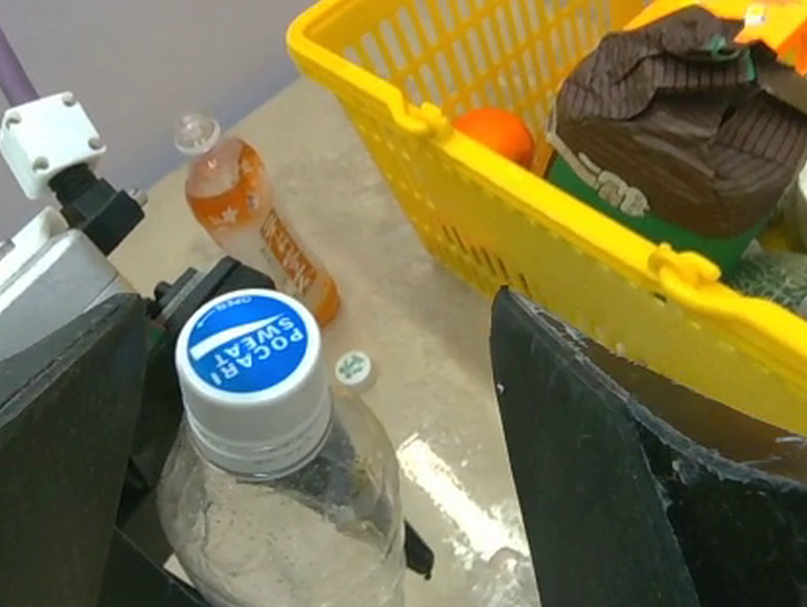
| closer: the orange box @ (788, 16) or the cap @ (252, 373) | the cap |
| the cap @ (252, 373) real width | 2.8 cm |
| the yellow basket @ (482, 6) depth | 56.1 cm |
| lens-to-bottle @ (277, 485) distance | 16.2 cm |
